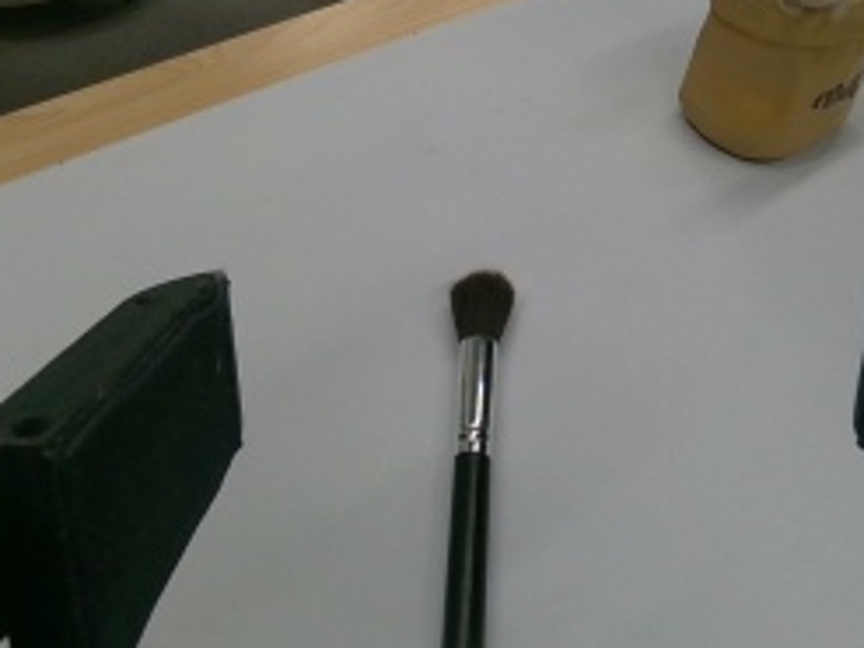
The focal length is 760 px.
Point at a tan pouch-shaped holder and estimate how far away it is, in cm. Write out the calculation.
Pixel: (781, 61)
Edges: (708, 17), (860, 69)
Apparent size = √((860 - 708)² + (69 - 17)²) = 161 px
Physical size ≈ 6.9 cm
Distance from the camera = focal length × physical size / apparent size = 760 × 6.9 / 161 = 32.6 cm
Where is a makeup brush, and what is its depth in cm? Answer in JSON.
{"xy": [480, 292], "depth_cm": 28.0}
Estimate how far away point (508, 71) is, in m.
0.410
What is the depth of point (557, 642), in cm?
21.1
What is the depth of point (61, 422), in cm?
6.3
